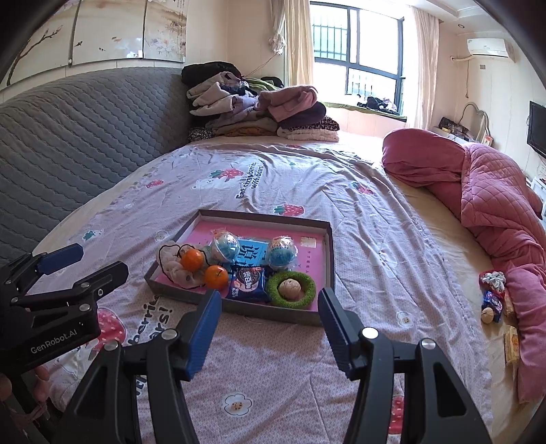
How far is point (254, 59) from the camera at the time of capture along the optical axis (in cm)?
193.2

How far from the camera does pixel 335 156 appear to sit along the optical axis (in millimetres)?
801

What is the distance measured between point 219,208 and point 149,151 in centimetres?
75.9

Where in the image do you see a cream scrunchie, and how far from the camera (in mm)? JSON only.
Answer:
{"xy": [170, 264], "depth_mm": 305}

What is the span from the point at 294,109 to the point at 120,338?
4.157 feet

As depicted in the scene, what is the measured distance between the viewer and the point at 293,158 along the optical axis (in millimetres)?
802

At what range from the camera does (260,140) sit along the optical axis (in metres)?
1.100

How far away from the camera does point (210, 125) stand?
1.223 metres

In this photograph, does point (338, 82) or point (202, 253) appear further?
point (338, 82)

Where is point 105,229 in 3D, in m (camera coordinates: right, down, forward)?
(-0.448, -0.026, 0.438)

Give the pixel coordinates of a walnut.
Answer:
(487,316)

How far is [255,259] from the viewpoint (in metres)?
0.383

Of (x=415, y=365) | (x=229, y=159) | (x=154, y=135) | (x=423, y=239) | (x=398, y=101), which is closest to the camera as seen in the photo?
(x=415, y=365)

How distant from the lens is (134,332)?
24.7cm

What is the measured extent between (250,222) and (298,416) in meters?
0.383

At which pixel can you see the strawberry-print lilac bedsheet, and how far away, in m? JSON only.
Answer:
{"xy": [259, 368], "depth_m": 0.225}

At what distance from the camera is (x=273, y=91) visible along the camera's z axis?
3.450ft

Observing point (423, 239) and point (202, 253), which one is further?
point (423, 239)

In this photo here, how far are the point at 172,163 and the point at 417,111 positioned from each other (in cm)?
288.8

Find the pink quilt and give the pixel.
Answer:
(494, 191)

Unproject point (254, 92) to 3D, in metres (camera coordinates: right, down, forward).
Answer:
(-0.128, -1.134, 1.331)
